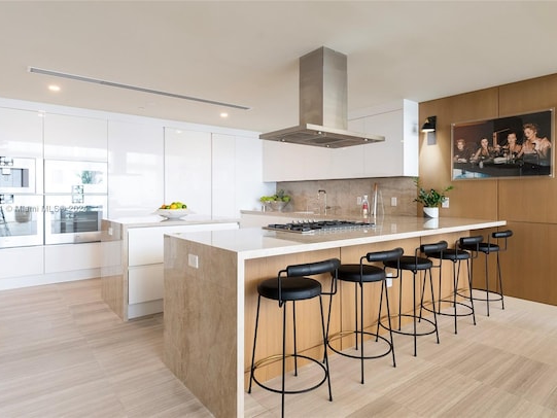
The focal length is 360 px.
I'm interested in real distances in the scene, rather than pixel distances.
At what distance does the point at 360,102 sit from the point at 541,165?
201 centimetres

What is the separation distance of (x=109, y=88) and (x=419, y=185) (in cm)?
375

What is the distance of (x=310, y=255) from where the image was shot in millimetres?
2408

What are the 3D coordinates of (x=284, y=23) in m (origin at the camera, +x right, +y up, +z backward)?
(0.04, 1.24, -2.40)

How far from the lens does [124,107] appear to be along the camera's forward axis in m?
4.69

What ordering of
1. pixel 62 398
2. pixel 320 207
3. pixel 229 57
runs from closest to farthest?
pixel 62 398
pixel 229 57
pixel 320 207

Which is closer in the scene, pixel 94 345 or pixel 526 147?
pixel 94 345

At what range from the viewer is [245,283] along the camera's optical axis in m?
2.12

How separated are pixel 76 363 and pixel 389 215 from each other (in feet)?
12.3

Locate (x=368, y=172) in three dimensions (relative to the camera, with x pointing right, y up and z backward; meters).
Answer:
(1.18, 0.48, -4.68)

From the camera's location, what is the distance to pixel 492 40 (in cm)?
263

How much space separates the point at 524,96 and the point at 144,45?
3.56 metres

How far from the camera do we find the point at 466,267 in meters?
3.93

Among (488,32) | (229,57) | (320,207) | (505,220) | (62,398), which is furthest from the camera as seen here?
(320,207)

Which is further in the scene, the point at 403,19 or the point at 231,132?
the point at 231,132

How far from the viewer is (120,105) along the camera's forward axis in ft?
15.0

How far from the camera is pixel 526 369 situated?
230 cm

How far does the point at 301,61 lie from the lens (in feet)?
9.79

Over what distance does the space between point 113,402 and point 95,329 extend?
1.23 m

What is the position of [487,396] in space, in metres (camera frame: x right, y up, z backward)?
(1.18, -1.06, -2.00)

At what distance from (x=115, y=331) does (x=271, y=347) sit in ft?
5.04

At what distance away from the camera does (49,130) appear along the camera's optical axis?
181 inches

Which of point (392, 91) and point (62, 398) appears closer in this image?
point (62, 398)
